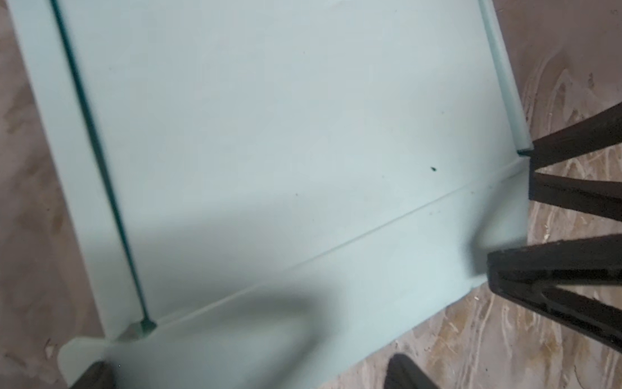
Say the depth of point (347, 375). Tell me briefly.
Depth: 16.5 centimeters.
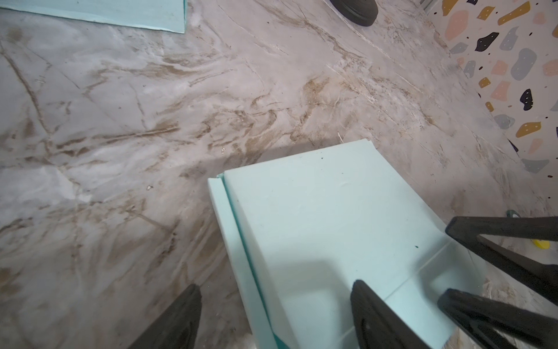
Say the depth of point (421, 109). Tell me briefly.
Depth: 34.2 centimeters.
